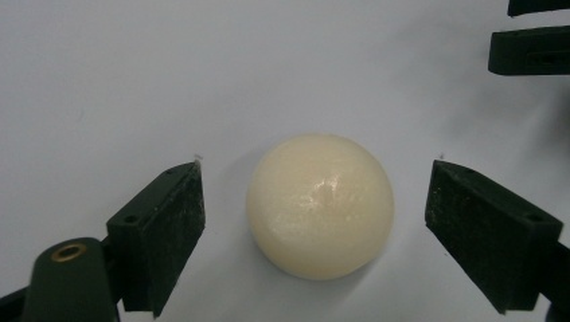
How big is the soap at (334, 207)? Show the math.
Physical size: about 6.5 cm
Edges: (246, 207), (394, 207)
Size in the image = 394 - 246 = 148 px
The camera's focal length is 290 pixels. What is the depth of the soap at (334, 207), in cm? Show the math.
Distance = focal length * physical size / size in the image = 290 * 6.5 / 148 = 12.7 cm
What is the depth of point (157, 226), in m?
0.069
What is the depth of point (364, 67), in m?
0.218
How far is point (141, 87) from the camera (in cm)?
19.1
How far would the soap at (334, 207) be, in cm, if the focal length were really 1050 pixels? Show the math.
Distance = focal length * physical size / size in the image = 1050 * 6.5 / 148 = 46.1 cm
